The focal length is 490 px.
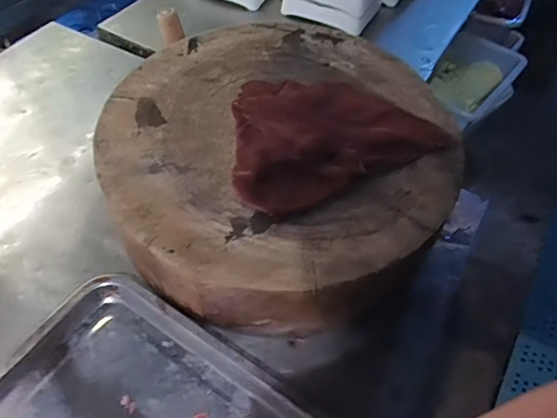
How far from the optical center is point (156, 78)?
585mm

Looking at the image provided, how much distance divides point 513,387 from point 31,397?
1.13 meters

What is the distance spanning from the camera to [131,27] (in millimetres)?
841

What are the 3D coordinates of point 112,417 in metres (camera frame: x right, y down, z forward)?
(-0.157, 0.198, 0.458)

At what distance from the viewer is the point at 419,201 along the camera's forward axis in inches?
19.11

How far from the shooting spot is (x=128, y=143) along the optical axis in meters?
0.52

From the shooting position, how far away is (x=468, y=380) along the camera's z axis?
121.7 centimetres

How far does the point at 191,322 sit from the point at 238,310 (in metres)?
0.06

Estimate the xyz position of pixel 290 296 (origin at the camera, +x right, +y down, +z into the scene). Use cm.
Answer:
(1.1, 7.9, 44.0)

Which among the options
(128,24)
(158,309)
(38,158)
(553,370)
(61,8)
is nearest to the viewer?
(158,309)

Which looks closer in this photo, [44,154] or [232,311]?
[232,311]

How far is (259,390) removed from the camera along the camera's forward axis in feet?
1.53

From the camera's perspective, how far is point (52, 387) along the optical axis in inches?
18.50

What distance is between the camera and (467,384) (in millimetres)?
1213

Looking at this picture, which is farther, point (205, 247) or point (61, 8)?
point (61, 8)

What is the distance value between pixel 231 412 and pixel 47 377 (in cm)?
18.6

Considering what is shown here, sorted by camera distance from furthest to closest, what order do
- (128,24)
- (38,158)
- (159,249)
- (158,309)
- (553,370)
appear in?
(553,370) > (128,24) > (38,158) > (158,309) > (159,249)

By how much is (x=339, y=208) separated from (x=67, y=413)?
0.33 m

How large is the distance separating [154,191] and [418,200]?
264mm

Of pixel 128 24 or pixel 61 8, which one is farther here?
pixel 61 8

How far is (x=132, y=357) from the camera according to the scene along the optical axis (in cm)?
49.1

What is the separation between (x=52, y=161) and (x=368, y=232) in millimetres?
436

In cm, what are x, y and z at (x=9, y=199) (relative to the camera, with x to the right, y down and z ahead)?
(-33.7, -1.1, 60.1)
